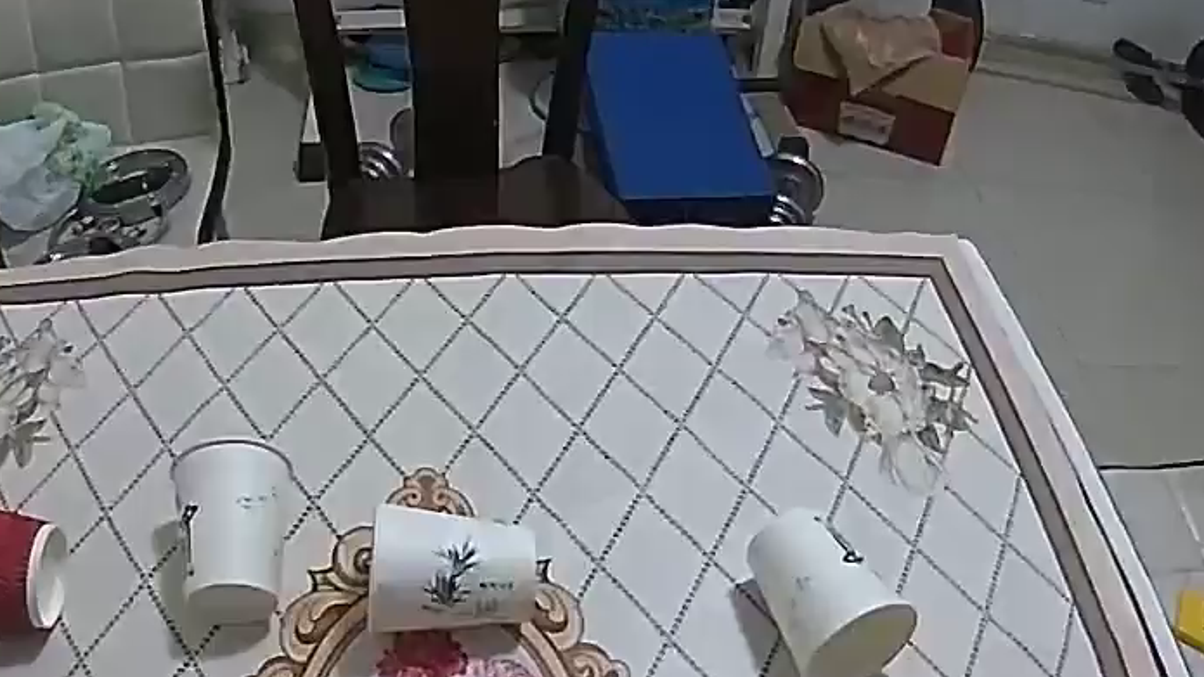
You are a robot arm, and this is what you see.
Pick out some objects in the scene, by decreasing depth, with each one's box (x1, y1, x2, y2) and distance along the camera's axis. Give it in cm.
1. cardboard box: [785, 14, 972, 164]; 209.8 cm
2. white paper cup: [173, 438, 289, 625]; 56.9 cm
3. white paper cup: [369, 504, 542, 632]; 54.7 cm

